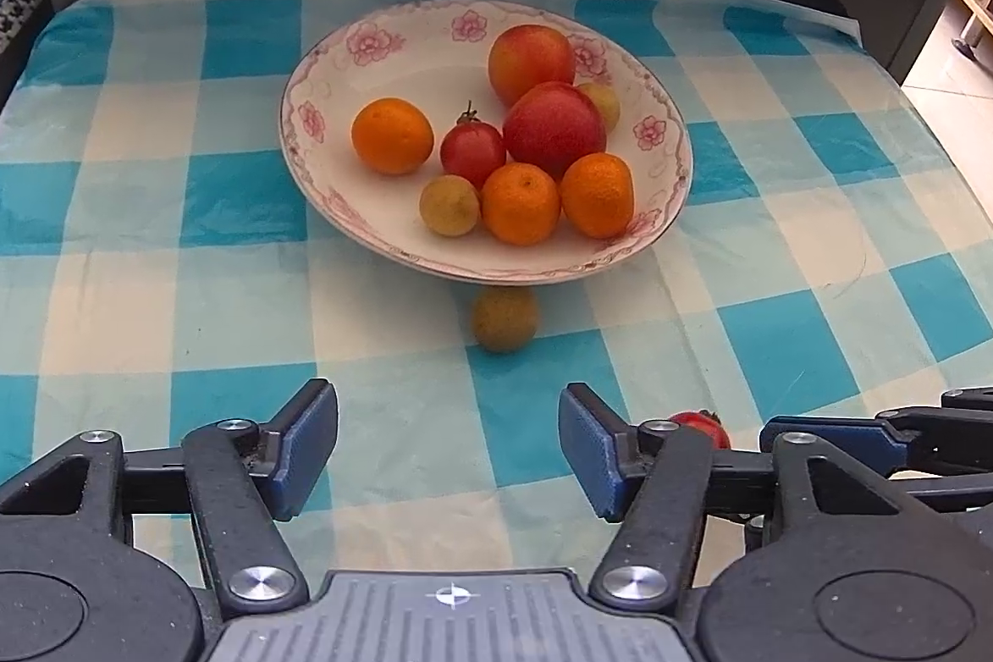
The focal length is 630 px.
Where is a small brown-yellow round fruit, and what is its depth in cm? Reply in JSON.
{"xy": [451, 210], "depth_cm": 24.9}
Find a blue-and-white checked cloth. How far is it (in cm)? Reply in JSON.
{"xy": [136, 271], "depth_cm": 24.4}
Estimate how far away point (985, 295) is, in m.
0.262
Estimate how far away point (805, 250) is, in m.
0.281
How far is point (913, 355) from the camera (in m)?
0.245
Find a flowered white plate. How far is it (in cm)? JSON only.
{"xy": [422, 53], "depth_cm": 32.6}
